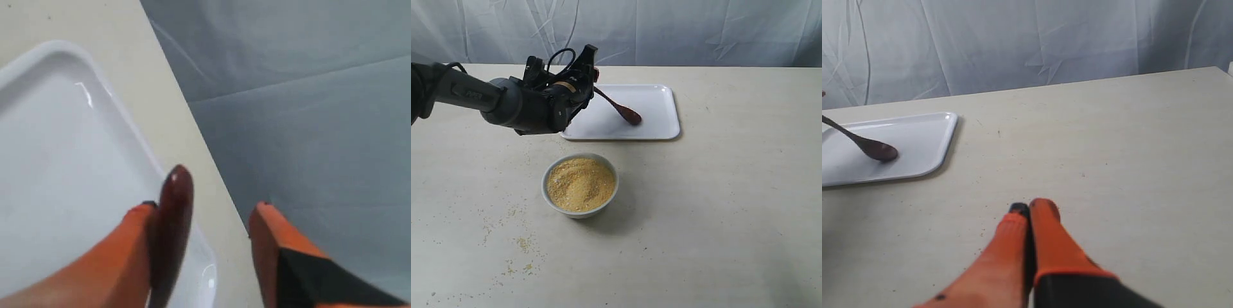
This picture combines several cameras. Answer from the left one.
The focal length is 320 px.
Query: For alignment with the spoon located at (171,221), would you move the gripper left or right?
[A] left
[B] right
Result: A
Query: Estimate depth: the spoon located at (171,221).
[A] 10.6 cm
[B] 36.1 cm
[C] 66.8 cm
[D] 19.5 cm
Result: A
